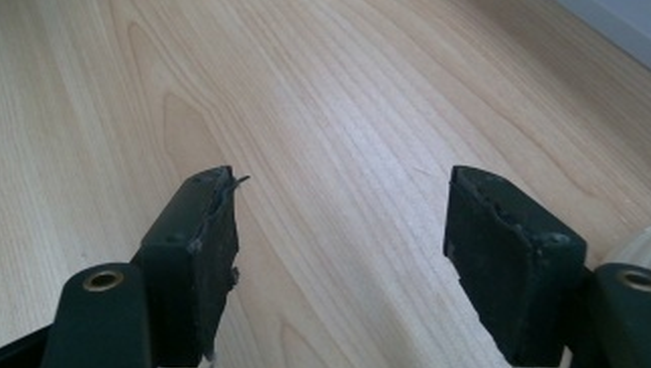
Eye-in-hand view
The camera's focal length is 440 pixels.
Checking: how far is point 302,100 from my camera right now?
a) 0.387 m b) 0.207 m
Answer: b) 0.207 m
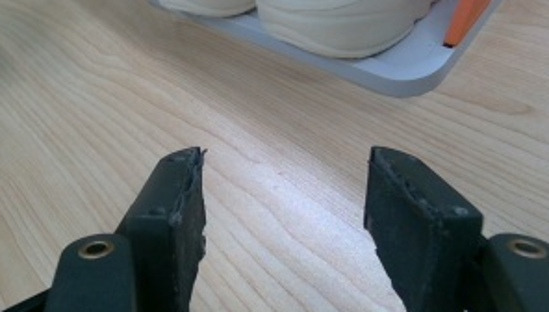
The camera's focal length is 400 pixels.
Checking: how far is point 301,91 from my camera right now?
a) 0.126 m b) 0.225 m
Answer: b) 0.225 m
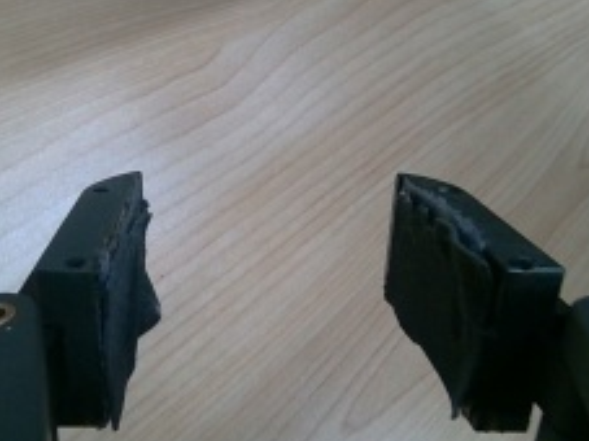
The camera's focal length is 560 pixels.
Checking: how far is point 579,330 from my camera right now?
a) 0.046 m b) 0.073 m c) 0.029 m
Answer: b) 0.073 m
